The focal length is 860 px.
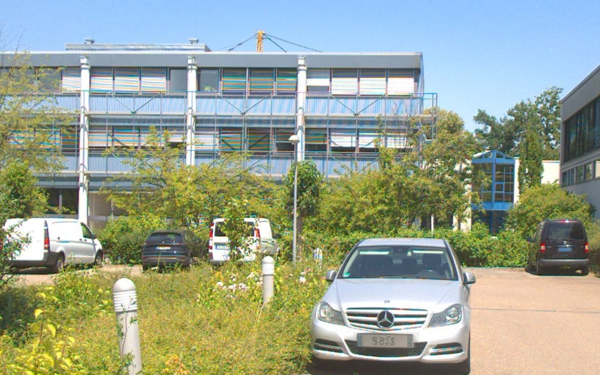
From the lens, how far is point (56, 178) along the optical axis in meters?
48.3

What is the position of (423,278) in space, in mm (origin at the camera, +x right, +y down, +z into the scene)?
(1444, 1015, 9928)

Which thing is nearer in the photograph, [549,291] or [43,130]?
[549,291]

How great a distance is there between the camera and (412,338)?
8.89 metres

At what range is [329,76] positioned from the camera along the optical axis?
46.3 m

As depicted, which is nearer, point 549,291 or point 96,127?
point 549,291

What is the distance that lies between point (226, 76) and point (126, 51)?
34.4ft

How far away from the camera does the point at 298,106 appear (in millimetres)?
45928

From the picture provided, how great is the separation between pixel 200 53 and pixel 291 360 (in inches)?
1611

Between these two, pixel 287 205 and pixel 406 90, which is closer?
pixel 287 205

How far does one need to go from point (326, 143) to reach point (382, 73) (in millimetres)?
4654

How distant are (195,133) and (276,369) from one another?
39.0m

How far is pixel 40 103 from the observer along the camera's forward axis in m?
41.7

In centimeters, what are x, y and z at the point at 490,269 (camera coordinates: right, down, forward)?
(724, 297, 3230)

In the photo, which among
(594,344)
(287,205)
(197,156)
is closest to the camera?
(594,344)

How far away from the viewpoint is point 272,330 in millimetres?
9439

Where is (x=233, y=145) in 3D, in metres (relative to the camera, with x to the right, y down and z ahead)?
(-3.59, -2.16, 46.95)

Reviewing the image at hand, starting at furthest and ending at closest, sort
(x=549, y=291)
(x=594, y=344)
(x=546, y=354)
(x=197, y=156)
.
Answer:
(x=197, y=156), (x=549, y=291), (x=594, y=344), (x=546, y=354)

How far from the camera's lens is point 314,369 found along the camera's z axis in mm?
9606

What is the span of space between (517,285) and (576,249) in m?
5.18

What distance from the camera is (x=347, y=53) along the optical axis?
47589 millimetres

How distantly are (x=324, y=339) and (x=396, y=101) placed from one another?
37379mm

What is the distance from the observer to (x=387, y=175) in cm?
3513
